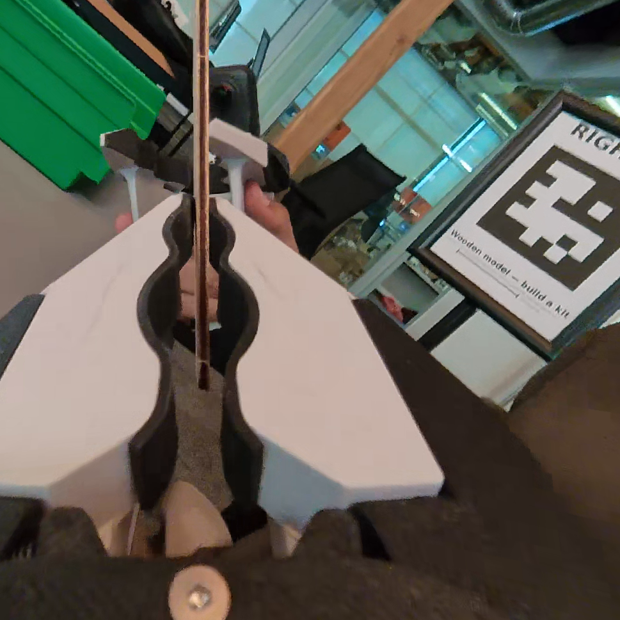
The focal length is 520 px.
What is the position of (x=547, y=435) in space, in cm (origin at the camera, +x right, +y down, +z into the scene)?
(11.0, 5.8, 29.6)

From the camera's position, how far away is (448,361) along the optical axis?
293.1 centimetres

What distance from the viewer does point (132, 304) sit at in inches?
3.50

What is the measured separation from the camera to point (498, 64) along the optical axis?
4916 mm

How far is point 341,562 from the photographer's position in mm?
60

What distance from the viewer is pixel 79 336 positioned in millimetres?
81

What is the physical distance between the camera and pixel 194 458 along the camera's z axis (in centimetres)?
150.0

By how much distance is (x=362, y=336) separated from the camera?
0.09 metres

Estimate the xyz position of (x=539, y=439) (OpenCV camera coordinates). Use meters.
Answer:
(0.106, 0.060, 0.295)

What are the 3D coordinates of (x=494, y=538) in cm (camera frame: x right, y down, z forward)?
(1.9, 2.5, 6.8)

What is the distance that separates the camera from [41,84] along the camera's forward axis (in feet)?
1.18

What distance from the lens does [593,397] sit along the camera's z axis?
306mm
